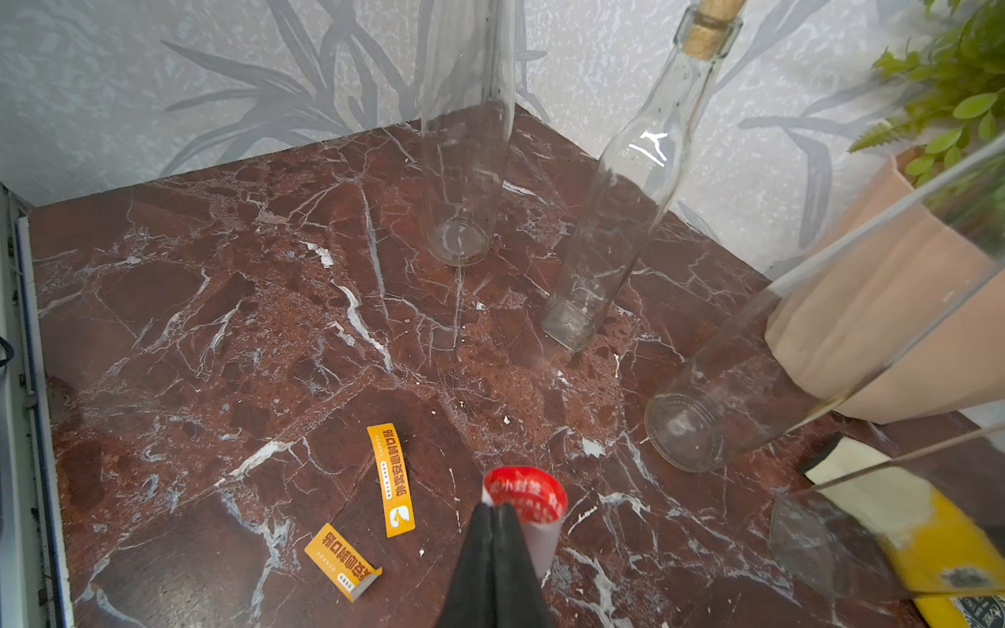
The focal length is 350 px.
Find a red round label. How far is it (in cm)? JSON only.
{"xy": [521, 487], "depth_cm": 10.7}
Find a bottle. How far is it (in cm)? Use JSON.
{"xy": [644, 160], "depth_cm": 22.9}
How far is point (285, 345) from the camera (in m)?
0.33
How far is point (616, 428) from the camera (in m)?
0.33
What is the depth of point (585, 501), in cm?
28.5
